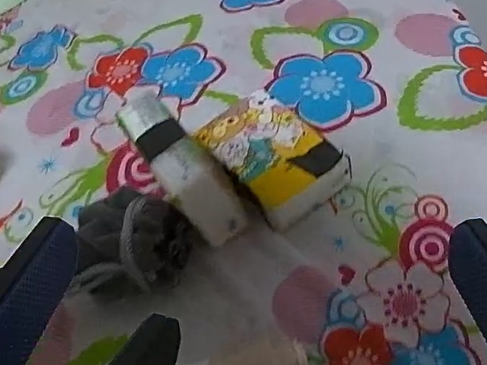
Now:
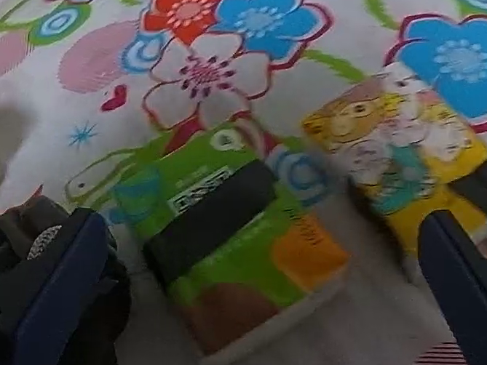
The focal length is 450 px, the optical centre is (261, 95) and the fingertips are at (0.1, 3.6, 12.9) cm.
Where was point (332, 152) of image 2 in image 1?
[213, 149]
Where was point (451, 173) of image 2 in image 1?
[291, 153]
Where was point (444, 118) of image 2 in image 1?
[289, 120]
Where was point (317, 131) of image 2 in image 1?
[203, 138]
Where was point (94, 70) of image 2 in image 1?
[54, 119]
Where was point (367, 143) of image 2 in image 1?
[235, 140]
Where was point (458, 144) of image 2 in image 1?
[298, 135]
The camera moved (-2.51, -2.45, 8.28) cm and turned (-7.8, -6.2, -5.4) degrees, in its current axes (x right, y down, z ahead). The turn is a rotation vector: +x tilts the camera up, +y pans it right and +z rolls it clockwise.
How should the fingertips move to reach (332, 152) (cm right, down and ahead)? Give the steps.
Same point in image 1: (213, 149)
Lens distortion: small
Without the rotation = (213, 149) rotated by (7.8, 6.2, 5.4) degrees = (260, 85)
Shift in x = 260 - 332 = -72 px
Pixels from centre = 260 - 261 = -1 px
Depth = (focal length × move right - pixels from centre × move ahead) / shift = (450 × (-2.51) - (-1) × 8.28) / (-72) = (-1129.5 - (-8.28)) / (-72) = -1121.22 / (-72) = 15.6 cm
Right of the camera = (x - centre x) × depth / focal length = (332 - 261) × 15.6 / 450 = 2.5 cm
Down from the camera = (y - centre y) × depth / focal length = (152 - 95) × 15.6 / 450 = 2.0 cm
Offset = (right, down, depth) - fingertips = (2.5, 2.0, 15.6) - (0.1, 3.6, 12.9) = (2.4, -1.6, 2.7) cm
Between the fingers? no
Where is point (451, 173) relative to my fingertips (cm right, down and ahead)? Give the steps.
Same point in image 1: (291, 153)
Lens distortion: too large to triangulate
Depth by eye ≈ 13.6 cm
Right of the camera ≈ 6.2 cm
Down from the camera ≈ 2.6 cm
Offset = (right, down, depth) - fingertips = (6.2, 2.6, 13.6) - (0.1, 3.6, 12.9) = (6.1, -1.0, 0.7) cm
Between the fingers? no
